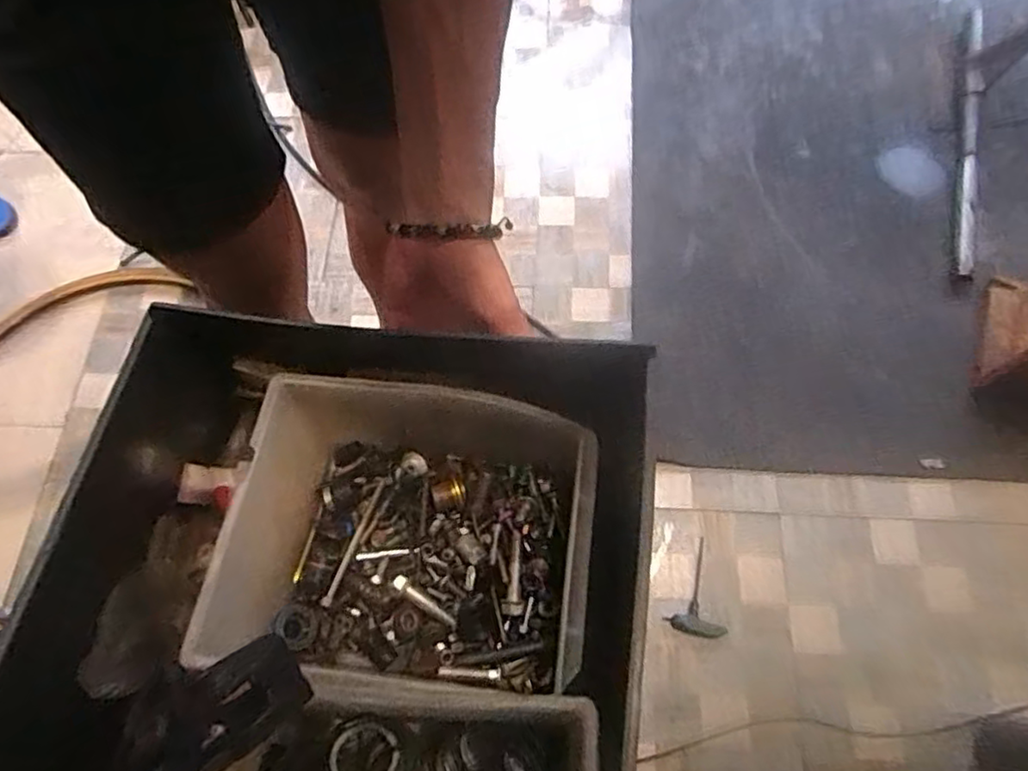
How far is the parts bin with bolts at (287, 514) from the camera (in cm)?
39.5
